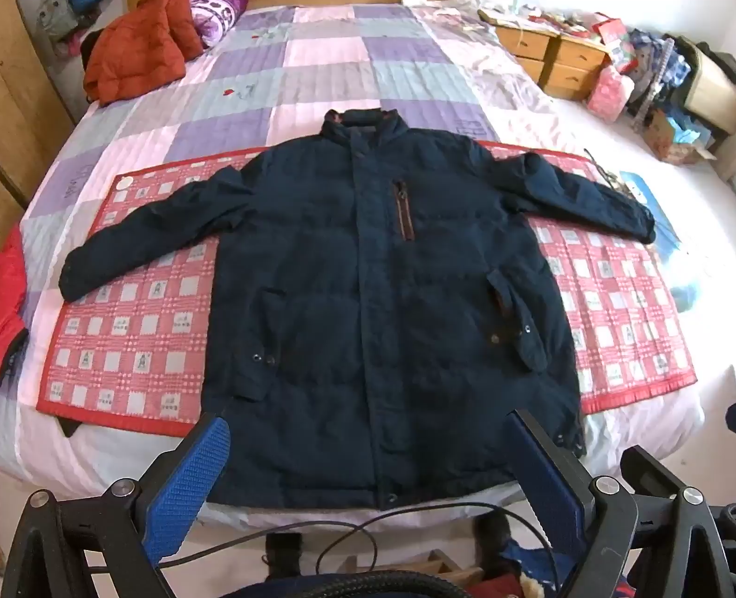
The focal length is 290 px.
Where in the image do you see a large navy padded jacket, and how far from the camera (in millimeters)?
(363, 295), 442 millimeters

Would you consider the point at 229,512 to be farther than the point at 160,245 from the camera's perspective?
No

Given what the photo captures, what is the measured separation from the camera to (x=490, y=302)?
17.23 inches

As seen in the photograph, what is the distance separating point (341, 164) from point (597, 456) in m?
0.697

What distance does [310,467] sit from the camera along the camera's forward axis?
0.352 m

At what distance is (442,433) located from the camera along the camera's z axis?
369 mm

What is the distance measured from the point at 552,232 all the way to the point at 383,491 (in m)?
0.549

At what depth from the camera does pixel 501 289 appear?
0.441 meters

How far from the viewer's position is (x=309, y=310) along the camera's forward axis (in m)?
0.434

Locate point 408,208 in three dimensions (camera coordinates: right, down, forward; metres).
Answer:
(0.070, -0.155, 0.503)

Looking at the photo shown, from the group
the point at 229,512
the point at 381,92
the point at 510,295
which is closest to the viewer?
the point at 229,512

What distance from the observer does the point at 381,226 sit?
1.602 feet

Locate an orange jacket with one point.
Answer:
(139,49)

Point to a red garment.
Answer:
(9, 295)

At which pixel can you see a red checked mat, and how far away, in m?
[135, 323], 0.441 m

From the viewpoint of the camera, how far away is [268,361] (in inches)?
16.01

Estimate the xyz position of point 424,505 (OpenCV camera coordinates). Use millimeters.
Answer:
(76, 272, 328)

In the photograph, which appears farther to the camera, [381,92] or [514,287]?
[381,92]

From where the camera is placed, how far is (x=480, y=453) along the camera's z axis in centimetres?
34.9

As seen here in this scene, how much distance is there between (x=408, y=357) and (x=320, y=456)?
0.181 meters

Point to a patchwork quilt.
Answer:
[321,67]

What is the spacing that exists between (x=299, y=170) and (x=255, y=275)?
22.8 centimetres
